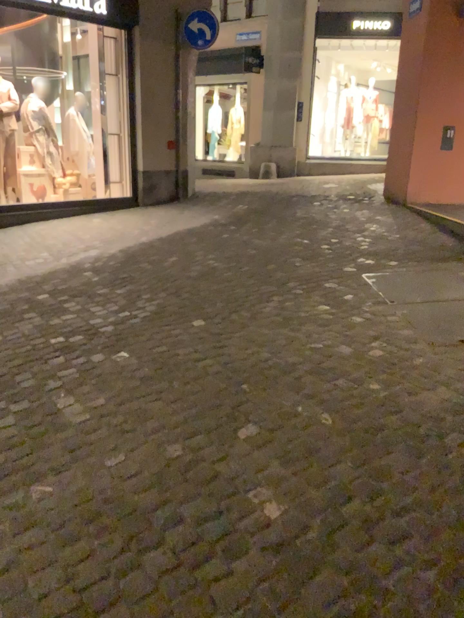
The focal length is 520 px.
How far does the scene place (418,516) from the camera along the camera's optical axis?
5.61 ft

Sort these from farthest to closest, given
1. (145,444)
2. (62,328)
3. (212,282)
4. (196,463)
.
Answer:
(212,282), (62,328), (145,444), (196,463)

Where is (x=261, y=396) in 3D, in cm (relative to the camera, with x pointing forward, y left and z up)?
(250, -15, -45)

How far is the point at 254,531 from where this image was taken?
167 cm

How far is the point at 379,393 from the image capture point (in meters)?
2.47

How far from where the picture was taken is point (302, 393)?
2500mm

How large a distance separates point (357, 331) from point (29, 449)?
1976 mm

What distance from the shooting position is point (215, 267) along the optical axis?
15.4 ft

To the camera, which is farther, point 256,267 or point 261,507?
point 256,267

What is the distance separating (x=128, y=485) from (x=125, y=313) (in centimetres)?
190

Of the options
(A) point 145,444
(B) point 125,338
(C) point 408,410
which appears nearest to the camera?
(A) point 145,444

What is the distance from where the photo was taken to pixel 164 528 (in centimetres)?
171

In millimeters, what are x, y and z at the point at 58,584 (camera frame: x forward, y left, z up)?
(1527, 513, -836)

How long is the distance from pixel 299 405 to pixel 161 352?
0.98 m

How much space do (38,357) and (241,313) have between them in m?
1.34

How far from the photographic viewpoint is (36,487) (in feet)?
6.40

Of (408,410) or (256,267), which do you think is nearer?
(408,410)

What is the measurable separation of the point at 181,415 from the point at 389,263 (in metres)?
2.81

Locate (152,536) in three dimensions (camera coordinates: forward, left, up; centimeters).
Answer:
(168, 26, -76)

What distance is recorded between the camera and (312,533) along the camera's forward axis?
5.41 feet

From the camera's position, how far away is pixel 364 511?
1.73 meters

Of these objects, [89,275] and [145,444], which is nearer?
[145,444]

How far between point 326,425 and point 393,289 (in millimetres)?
1929
